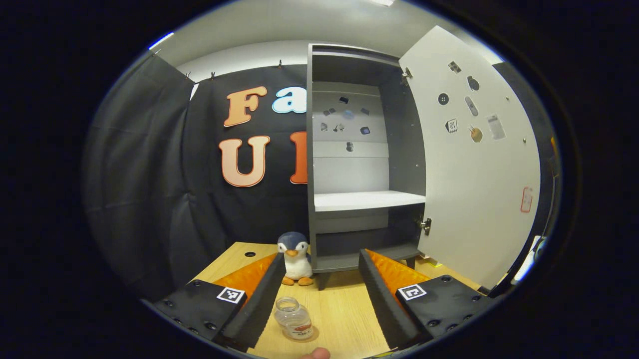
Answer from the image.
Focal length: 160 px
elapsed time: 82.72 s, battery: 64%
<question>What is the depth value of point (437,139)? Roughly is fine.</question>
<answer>About 36 cm</answer>
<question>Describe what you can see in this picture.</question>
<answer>Between two black and orange gripper jaws, a toy penguin and a clear glass jar sit on a wooden surface, with an open grey and white cabinet behind them and large colourful letters on a black curtain.</answer>
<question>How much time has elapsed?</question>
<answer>82.72 seconds</answer>
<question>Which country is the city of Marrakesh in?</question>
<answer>Marrakesh is in Morocco.</answer>
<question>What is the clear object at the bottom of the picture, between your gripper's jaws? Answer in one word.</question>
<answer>Jar</answer>
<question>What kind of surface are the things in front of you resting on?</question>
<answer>They are resting on a light wood-coloured surface.</answer>
